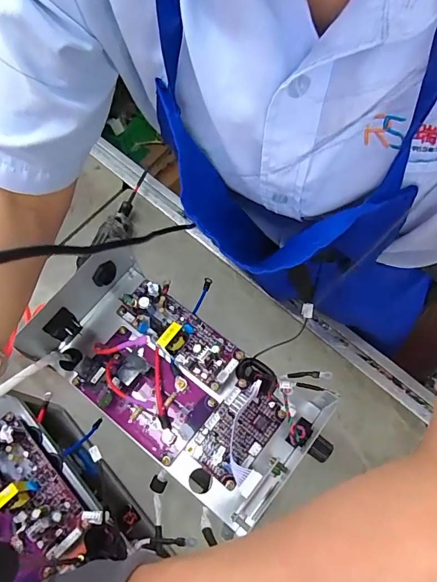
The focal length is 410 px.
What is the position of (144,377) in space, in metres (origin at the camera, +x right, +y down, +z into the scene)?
(-0.078, 0.092, 0.427)

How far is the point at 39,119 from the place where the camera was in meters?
0.265

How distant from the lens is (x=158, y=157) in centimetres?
73.0

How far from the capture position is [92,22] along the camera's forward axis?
0.244 metres

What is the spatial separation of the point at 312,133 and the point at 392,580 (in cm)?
22.1

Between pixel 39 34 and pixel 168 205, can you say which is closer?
pixel 39 34

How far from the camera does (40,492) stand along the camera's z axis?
38.3 centimetres

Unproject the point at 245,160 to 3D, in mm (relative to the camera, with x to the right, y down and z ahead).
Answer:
(17, -84, 271)

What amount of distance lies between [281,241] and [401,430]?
33.5cm

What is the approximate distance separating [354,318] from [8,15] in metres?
0.491

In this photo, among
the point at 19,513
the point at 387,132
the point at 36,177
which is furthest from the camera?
the point at 19,513

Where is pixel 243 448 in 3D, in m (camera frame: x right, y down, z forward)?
(0.024, 0.154, 0.391)

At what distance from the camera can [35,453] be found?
398mm

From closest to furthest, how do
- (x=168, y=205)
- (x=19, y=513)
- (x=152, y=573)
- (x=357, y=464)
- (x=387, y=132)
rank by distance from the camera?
(x=387, y=132) → (x=152, y=573) → (x=19, y=513) → (x=357, y=464) → (x=168, y=205)

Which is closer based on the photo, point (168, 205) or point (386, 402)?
point (386, 402)

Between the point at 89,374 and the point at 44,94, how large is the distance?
0.870ft

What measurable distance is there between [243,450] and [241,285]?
30.0 cm

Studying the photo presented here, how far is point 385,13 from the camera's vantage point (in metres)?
0.169

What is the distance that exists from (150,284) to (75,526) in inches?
9.68

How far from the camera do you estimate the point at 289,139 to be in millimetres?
240

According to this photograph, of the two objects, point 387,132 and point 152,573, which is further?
point 152,573

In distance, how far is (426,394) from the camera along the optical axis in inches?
21.94

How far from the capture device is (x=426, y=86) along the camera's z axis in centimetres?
18.9
